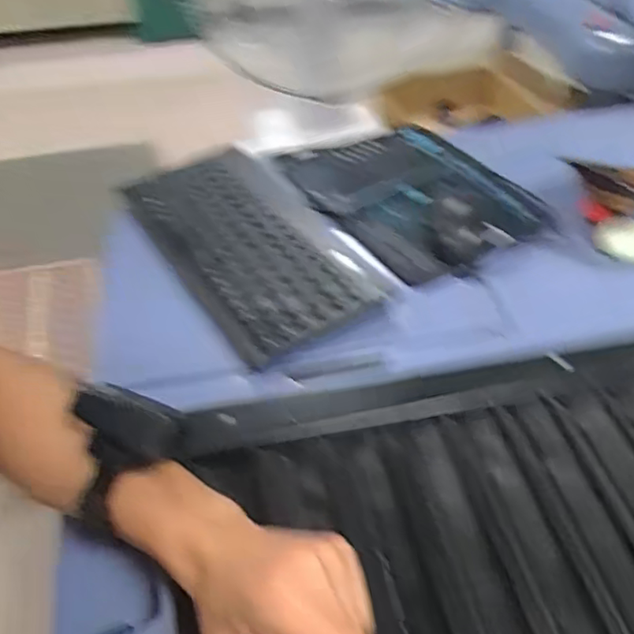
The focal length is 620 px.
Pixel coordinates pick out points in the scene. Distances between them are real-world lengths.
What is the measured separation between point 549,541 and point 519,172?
1.932 ft

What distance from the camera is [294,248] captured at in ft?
1.895

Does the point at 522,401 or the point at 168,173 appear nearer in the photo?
the point at 522,401

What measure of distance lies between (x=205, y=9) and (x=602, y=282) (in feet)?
6.913

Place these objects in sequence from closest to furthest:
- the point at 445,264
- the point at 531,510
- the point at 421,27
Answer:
the point at 531,510 → the point at 445,264 → the point at 421,27

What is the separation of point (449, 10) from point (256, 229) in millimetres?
1865

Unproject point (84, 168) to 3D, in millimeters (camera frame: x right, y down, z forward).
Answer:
(-411, -263, 1101)

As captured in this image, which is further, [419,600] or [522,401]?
[522,401]

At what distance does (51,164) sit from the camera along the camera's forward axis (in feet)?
3.573

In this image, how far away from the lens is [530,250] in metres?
0.626

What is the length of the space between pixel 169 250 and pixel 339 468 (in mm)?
279

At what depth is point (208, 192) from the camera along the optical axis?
2.112 ft

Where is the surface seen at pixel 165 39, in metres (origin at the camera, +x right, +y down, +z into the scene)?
(-0.638, -1.172, 2.629)

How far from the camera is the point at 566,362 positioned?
52.3cm

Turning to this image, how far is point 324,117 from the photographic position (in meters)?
1.142

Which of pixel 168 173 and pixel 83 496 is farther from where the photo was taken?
pixel 168 173

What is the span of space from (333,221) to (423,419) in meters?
0.242

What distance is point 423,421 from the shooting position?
483mm

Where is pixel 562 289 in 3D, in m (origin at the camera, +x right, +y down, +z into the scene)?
(0.228, -0.026, 0.578)

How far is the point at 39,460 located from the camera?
39.2 cm

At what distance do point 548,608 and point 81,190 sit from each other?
0.979 m

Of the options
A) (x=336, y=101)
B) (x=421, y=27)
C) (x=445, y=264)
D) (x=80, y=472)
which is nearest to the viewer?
(x=80, y=472)

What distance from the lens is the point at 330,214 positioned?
646 mm
